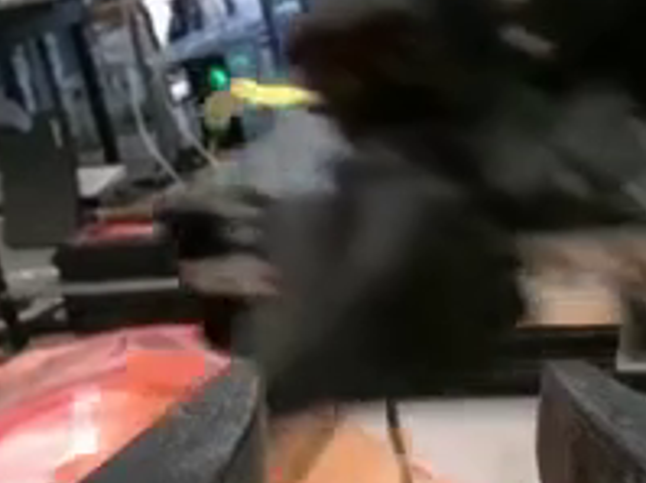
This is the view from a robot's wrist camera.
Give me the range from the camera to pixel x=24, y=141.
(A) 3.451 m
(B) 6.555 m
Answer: A
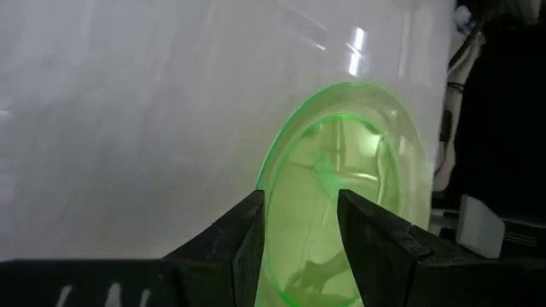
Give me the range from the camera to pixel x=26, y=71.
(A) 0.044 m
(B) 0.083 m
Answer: B
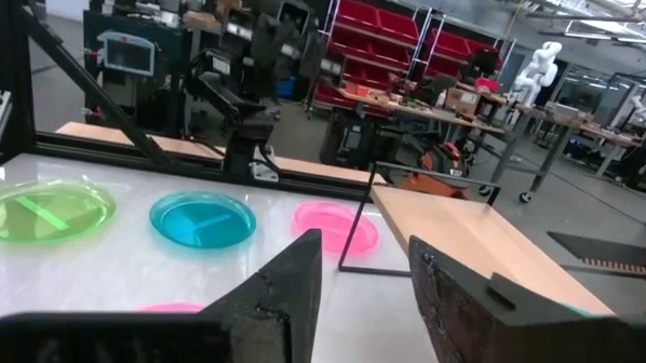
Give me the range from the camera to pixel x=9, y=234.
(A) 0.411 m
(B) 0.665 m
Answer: A
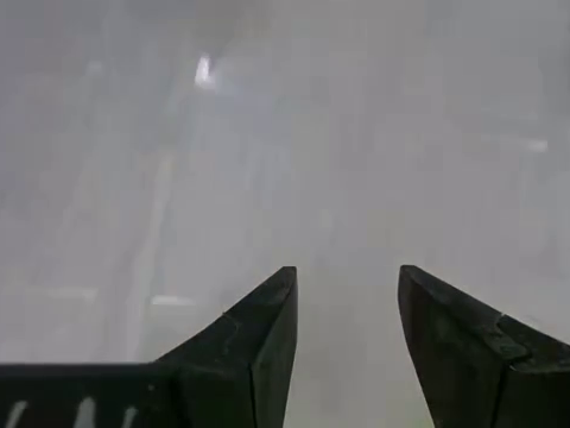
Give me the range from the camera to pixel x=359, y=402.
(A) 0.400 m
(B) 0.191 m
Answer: B
